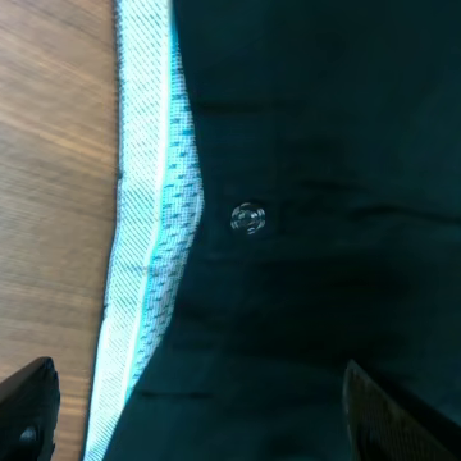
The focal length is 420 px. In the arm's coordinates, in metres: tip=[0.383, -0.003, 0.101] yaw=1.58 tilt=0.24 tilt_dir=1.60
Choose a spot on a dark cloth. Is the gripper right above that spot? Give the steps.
Dark cloth: pixel (404, 119)
Spot straight below the gripper: (145, 199)
Offset right in the picture: about 0.131 m
Offset up in the picture: about 0.033 m
Picture right, in the arm's axes = (cos(yaw), sin(yaw)) = (cos(1.58), sin(1.58)) = (-0.009, 1.000)
Picture up, in the arm's axes = (-sin(yaw), cos(yaw)) = (-1.000, -0.009)
Move = offset right * picture right + offset up * picture up = 0.131 * (-0.009, 1.000) + 0.033 * (-1.000, -0.009) = (-0.034, 0.131) m
Target = tip + move = (0.383, -0.003) + (-0.034, 0.131) = (0.349, 0.128) m
Distance to move = sqrt((-0.034)^2 + 0.131^2) = 0.135 m
Lined up (within 0.02 m)? 0.135 >= 0.02, so no
